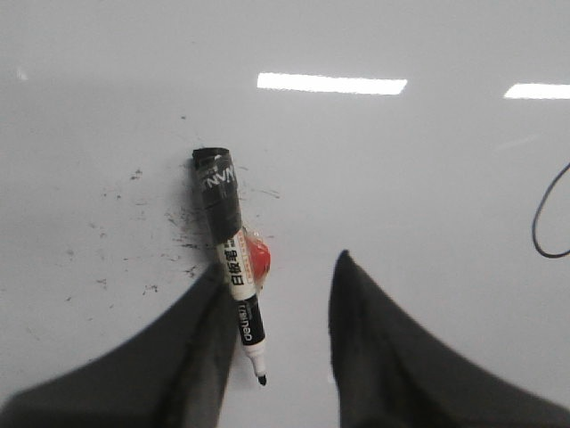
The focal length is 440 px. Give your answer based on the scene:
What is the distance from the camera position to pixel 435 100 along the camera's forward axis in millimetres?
258

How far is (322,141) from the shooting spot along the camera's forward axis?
25.4 centimetres

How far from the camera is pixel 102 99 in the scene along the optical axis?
233 millimetres

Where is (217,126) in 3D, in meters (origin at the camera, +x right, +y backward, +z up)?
(-0.038, -0.244, 0.038)

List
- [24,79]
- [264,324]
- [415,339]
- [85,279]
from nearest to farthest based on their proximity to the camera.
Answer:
[415,339], [24,79], [85,279], [264,324]

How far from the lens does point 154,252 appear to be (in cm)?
25.6

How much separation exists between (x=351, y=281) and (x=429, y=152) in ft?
0.580

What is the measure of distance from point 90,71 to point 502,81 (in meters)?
0.232

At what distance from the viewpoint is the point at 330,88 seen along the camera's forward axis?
0.248m

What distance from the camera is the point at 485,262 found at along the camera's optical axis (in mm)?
288

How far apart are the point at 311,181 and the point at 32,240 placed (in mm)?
160

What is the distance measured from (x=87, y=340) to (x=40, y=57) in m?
0.162

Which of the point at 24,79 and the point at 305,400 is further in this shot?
the point at 305,400

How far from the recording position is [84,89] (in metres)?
0.231

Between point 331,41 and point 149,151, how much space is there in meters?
0.118

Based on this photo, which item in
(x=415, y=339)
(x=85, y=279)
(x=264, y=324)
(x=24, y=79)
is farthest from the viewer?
(x=264, y=324)

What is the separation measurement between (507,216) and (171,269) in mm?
213

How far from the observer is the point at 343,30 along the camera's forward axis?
24.2 centimetres

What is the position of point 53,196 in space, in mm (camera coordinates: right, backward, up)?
(-127, -241, -1)

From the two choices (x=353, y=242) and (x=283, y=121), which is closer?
(x=283, y=121)

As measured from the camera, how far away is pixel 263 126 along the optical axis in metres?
0.247

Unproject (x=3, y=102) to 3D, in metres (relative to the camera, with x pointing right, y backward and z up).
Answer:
(-0.145, -0.227, 0.047)

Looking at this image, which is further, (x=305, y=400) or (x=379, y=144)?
(x=305, y=400)
